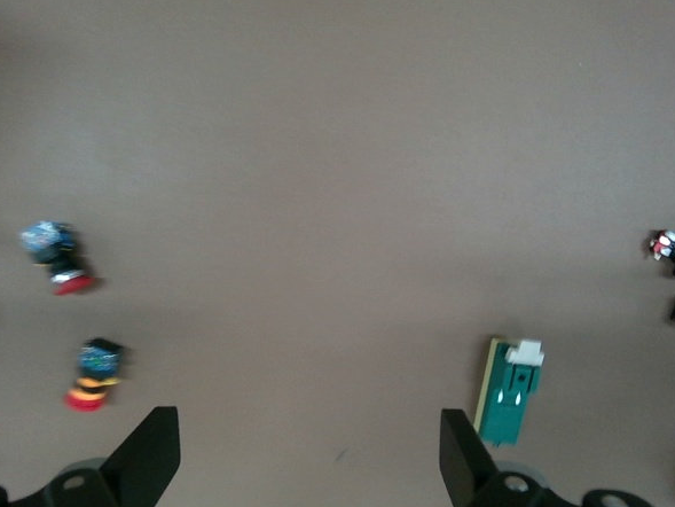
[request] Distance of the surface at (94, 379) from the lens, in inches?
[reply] 19.0 inches.
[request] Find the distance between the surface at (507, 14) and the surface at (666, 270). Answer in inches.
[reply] 14.1 inches.
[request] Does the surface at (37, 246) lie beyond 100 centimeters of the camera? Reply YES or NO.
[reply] NO.
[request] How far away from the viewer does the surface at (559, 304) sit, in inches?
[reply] 21.1 inches.
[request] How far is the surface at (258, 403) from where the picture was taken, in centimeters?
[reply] 52.7 centimeters.
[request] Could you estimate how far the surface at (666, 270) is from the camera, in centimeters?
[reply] 53.8 centimeters.
